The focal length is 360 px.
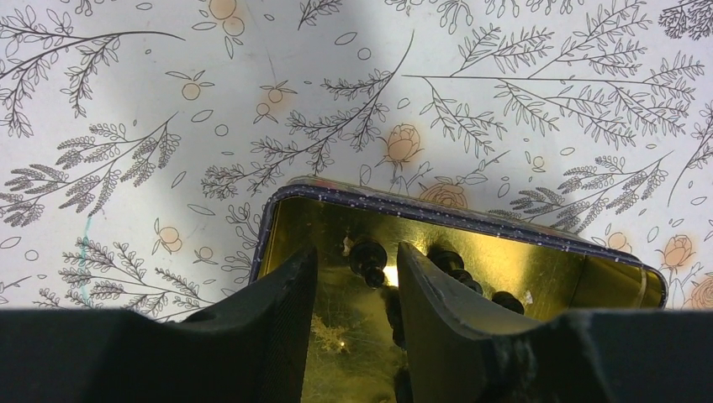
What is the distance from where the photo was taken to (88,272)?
187 millimetres

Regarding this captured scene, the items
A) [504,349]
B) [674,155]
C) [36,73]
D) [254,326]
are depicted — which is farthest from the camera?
[674,155]

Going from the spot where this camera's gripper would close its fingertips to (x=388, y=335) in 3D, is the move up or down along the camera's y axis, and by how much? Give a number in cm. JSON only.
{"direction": "down", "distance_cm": 5.4}

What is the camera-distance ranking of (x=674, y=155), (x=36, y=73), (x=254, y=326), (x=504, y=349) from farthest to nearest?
1. (x=674, y=155)
2. (x=36, y=73)
3. (x=254, y=326)
4. (x=504, y=349)

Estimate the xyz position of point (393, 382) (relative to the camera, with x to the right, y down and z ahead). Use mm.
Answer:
(19, 101, 207)

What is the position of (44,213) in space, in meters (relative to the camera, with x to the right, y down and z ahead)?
(-0.158, 0.004, 0.180)

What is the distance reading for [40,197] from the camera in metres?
0.178

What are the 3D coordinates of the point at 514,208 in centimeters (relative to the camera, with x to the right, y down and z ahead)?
(8.4, 0.2, 19.6)

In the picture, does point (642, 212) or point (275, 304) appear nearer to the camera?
point (275, 304)

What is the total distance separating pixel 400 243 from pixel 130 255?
14.0 cm

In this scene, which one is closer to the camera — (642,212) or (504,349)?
(504,349)

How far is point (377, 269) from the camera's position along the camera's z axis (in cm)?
18.1

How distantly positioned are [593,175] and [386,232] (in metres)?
0.117

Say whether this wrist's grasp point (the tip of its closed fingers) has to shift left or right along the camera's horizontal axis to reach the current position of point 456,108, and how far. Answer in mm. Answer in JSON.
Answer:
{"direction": "right", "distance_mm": 50}

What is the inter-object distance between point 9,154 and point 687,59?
0.343m

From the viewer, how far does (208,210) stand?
7.28 inches

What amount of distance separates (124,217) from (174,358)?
0.566 ft

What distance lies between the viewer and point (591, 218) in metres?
0.200

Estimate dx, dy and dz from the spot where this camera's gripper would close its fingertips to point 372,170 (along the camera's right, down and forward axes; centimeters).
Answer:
(0.7, -3.6, 3.8)

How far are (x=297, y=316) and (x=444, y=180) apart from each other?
0.118 metres

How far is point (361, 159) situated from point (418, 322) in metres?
0.107

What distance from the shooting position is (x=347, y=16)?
173mm

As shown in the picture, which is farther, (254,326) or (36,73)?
(36,73)

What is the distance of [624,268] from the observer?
16.7 cm

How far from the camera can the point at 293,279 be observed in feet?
0.330

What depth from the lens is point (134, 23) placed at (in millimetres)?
167

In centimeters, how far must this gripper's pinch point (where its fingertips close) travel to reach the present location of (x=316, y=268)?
2.0
